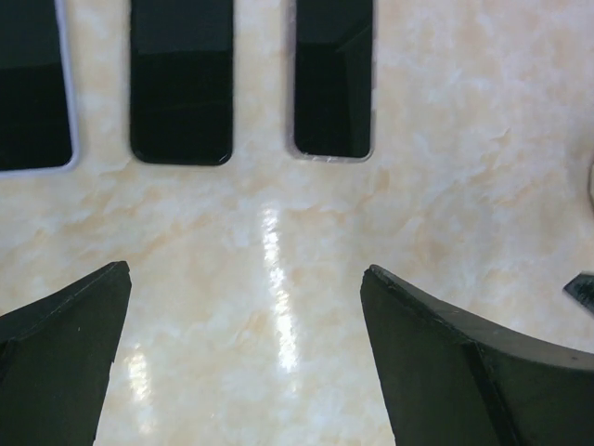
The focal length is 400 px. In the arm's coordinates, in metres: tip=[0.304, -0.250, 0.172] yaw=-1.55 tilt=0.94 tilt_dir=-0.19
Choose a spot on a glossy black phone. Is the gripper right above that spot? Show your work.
Glossy black phone: at (334, 30)
Going straight down, the gripper lands at: (183, 256)
Offset right in the image: about 0.122 m
Offset up in the image: about 0.185 m
Image right, in the arm's axes = (cos(yaw), sin(yaw)) = (cos(-1.55), sin(-1.55)) = (0.021, -1.000)
Image up, in the arm's axes = (-sin(yaw), cos(yaw)) = (1.000, 0.021)
Move = offset right * image right + offset up * image up = 0.122 * (0.021, -1.000) + 0.185 * (1.000, 0.021) = (0.188, -0.118) m
Goal = tip + move = (0.304, -0.250) + (0.188, -0.118) = (0.492, -0.368) m
Distance to move = sqrt(0.188^2 + (-0.118)^2) = 0.222 m
Lined up (within 0.02 m)? 0.222 >= 0.02, so no
